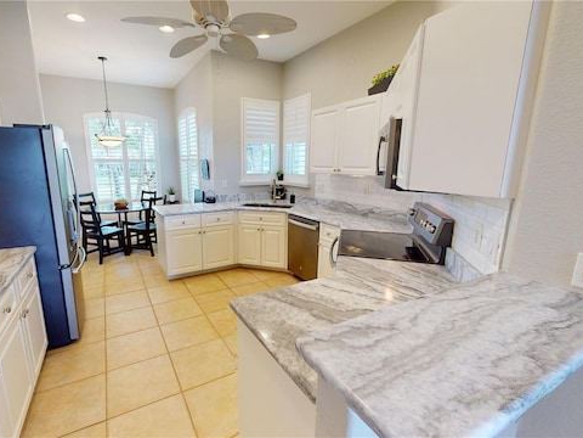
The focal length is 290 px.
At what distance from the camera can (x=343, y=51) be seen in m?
3.43

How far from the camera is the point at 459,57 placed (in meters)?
1.28

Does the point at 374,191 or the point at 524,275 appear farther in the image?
the point at 374,191

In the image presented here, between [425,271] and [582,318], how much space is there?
97 centimetres

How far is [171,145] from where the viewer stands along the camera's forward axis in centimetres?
580

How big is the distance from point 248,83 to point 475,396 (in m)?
4.26

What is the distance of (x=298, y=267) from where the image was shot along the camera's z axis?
11.8 feet

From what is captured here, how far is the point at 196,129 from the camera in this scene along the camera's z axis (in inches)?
178

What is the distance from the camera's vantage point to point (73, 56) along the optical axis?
12.2 feet

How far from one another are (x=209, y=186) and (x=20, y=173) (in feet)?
8.22

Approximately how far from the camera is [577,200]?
3.28 ft

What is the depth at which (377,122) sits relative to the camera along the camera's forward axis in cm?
275

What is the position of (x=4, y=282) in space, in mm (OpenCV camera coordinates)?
(-1546, 342, 1357)

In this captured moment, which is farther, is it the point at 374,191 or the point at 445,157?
the point at 374,191

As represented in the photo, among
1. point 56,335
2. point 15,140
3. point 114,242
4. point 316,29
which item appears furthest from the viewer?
point 114,242

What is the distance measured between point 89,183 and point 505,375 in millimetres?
6244

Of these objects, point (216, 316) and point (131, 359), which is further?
point (216, 316)

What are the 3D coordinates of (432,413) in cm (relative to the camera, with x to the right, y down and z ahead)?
(21, 29, 47)

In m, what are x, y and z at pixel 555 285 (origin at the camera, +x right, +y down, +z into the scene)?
(0.83, 0.21, 1.05)

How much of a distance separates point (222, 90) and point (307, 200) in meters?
1.91

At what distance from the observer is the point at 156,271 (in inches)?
152

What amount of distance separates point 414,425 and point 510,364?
0.31 m

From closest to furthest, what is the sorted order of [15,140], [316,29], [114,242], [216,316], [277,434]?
[277,434], [15,140], [216,316], [316,29], [114,242]
